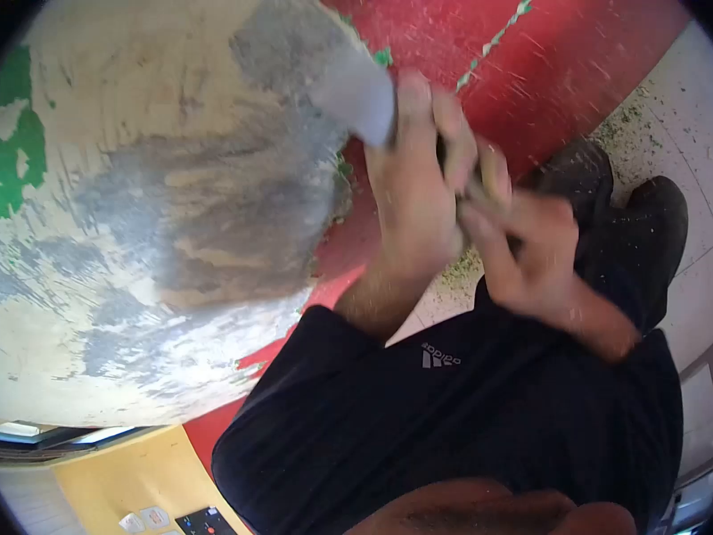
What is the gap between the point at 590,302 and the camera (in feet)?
0.541

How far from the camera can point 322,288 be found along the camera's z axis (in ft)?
1.494

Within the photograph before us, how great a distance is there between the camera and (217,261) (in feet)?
0.710

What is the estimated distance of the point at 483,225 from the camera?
0.148 meters

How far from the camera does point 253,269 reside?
264mm

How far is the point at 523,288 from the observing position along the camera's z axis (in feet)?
0.478

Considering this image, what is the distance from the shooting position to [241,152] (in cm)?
13.6
